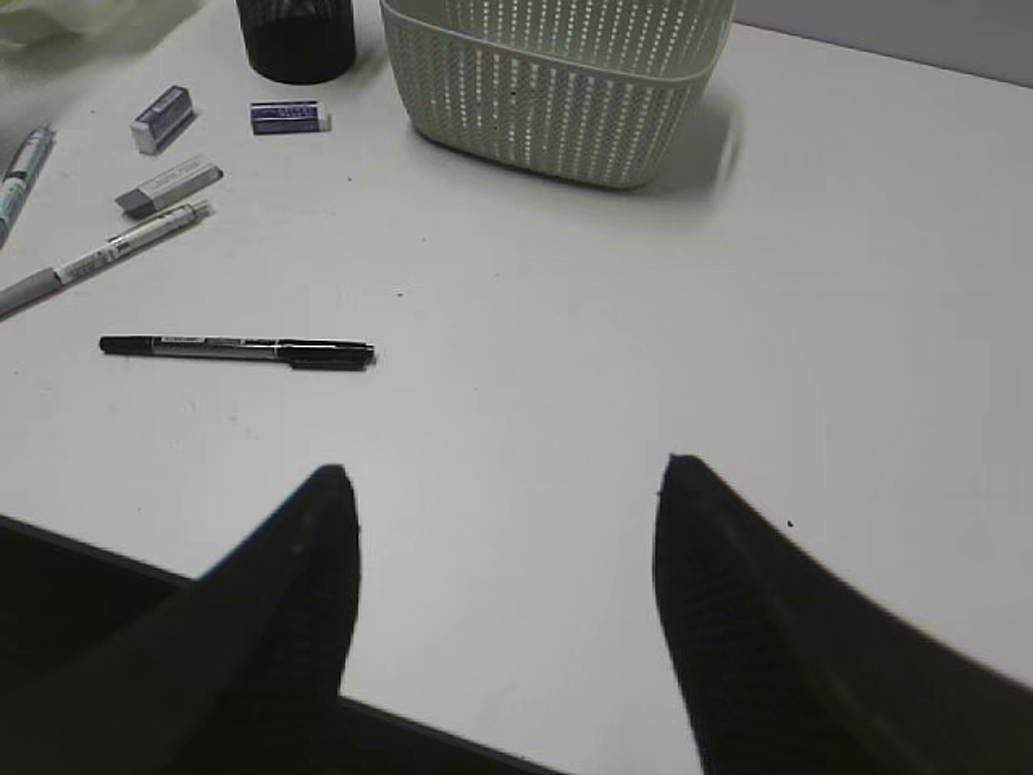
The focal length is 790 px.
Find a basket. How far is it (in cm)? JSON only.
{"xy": [547, 81], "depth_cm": 45.0}
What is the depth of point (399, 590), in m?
0.342
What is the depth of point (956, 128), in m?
0.574
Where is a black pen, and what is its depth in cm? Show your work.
Position in the image: (236, 347)
Endpoints: (100, 348), (374, 357)
Apparent size = √((374 − 100)² + (357 − 348)²) = 274 px
True size ≈ 13.7 cm
Depth = focal length × true size ÷ apparent size = 790 × 13.7 ÷ 274 = 39.5 cm
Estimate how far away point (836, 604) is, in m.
0.081
